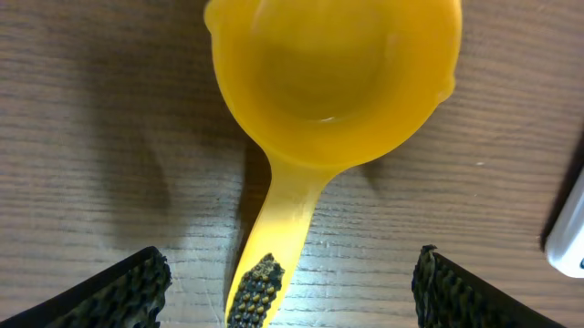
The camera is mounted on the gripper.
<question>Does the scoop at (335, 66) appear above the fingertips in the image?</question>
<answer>Yes.</answer>
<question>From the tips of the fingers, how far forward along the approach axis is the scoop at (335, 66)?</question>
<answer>4 cm from the fingertips.</answer>
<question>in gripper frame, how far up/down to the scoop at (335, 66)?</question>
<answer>Move 6 cm up.</answer>
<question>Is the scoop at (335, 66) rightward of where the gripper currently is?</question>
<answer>Yes.</answer>
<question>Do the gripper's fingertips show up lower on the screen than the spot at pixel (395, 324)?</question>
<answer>No.</answer>
